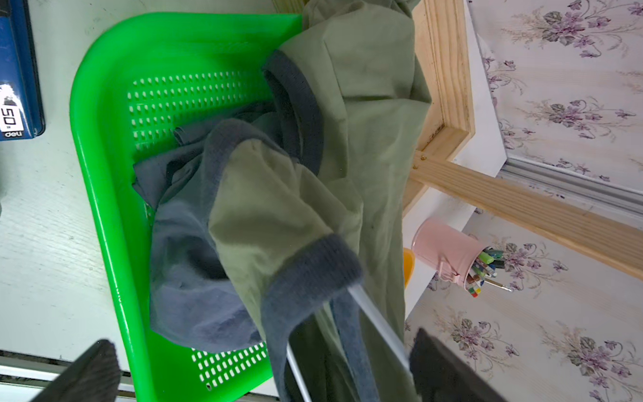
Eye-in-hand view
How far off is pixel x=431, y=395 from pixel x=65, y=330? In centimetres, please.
37.2 centimetres
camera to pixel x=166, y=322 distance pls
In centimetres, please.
30.6 centimetres
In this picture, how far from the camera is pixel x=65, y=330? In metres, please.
0.308 metres
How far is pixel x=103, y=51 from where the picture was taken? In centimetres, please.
16.9 centimetres
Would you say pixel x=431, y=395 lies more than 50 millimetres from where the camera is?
yes
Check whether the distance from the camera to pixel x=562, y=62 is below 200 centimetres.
yes
